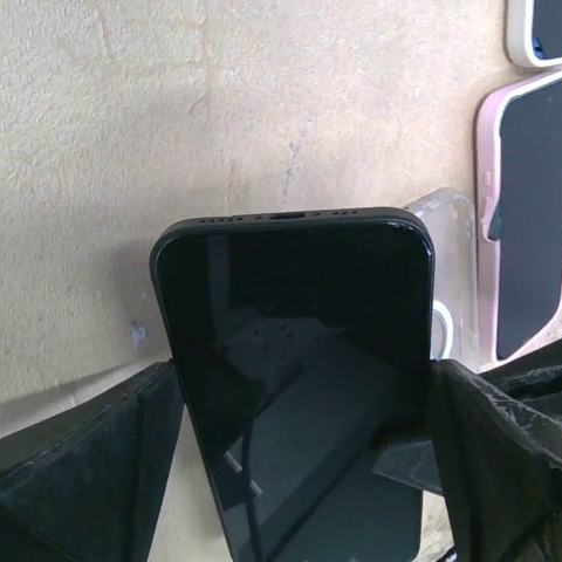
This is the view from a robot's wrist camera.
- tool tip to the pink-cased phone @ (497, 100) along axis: 0.127 m.
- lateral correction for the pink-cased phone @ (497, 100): Right.
